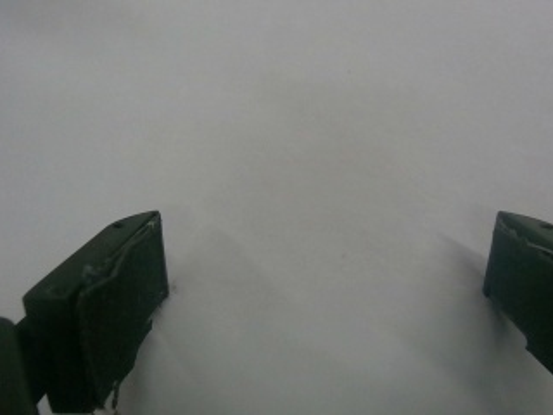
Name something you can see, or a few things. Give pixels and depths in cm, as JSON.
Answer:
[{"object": "mat", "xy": [299, 130], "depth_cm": 12.4}]

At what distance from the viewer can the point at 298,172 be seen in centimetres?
11.7

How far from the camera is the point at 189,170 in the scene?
118 millimetres

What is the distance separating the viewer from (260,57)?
139 mm

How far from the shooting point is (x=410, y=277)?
10.0 centimetres

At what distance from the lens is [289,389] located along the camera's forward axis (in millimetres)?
89

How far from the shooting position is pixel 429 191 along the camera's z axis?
11.2 centimetres

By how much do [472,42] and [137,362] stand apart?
15.9 centimetres

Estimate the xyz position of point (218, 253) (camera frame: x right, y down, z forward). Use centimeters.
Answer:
(-1.6, 1.3, 10.6)

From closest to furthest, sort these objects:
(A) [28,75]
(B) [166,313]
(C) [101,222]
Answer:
1. (B) [166,313]
2. (C) [101,222]
3. (A) [28,75]

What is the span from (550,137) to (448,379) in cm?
8.8

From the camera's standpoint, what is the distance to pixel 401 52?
140 millimetres

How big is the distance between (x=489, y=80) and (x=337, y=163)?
0.07 meters

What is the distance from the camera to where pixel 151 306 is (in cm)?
8.3

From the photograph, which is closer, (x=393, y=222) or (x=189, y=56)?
(x=393, y=222)

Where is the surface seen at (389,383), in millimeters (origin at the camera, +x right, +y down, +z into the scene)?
(27, 42, 89)

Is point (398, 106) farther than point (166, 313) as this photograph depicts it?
Yes

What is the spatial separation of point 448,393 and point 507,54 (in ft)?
0.41
